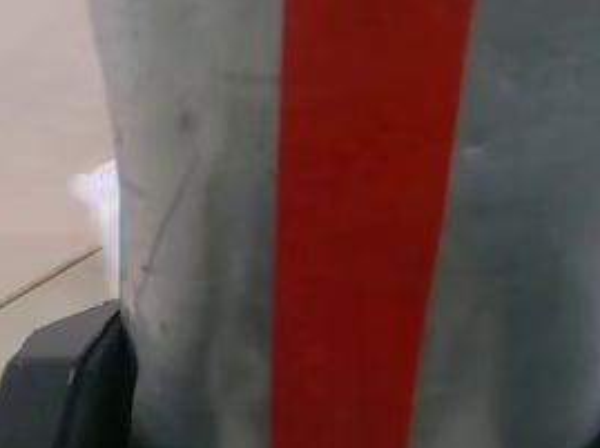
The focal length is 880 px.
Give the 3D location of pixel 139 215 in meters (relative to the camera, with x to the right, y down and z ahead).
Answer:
(-0.012, -0.001, 0.068)

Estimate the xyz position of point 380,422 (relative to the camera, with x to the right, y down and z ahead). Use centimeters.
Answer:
(0.6, 1.5, 6.5)

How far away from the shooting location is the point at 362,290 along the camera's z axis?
6.1 cm

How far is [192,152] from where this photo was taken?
6.1 centimetres

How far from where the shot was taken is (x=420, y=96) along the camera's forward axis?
0.056 metres

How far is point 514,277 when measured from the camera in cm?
6.1

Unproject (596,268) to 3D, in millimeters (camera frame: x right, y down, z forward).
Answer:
(21, 3, 64)

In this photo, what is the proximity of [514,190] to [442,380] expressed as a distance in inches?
0.58

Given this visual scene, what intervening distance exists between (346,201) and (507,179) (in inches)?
0.41

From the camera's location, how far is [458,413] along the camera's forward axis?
65 millimetres

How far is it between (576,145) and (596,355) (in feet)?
0.062

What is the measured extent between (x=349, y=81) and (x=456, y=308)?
0.057 ft

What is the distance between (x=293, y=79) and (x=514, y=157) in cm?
1.5

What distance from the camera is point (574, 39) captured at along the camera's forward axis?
0.057m

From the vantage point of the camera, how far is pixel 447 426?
0.216 ft

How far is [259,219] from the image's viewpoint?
0.060 meters

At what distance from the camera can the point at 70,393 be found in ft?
0.233
